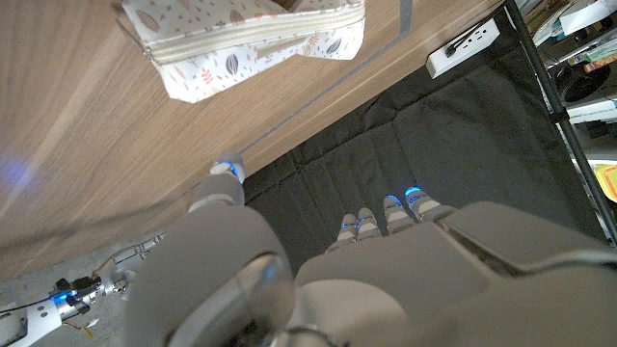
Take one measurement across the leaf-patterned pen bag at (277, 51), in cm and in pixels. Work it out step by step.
Real size ≈ 18.8 cm
Edges: (143, 51), (357, 51)
Size in pixels = 357 - 143 = 214 px
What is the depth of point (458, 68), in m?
0.62
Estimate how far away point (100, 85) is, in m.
0.19
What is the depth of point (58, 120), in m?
0.20
